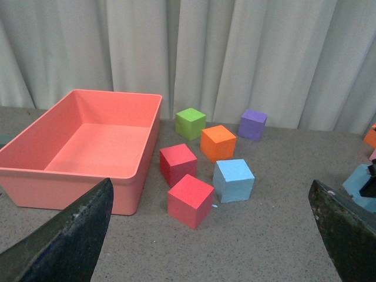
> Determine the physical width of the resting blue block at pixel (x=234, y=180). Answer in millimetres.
My estimate is 85 millimetres.
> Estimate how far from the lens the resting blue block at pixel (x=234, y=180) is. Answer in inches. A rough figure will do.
Roughly 17 inches from the viewpoint.
